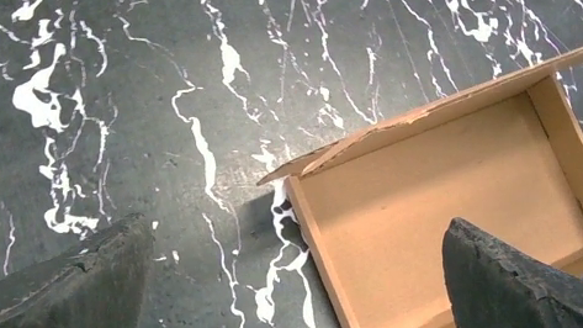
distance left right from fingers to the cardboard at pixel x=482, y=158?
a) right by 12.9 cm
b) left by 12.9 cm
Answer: a
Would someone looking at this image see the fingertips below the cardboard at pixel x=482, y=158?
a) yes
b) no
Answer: a
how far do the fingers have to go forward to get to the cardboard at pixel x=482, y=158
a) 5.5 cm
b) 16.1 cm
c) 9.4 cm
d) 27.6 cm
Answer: b
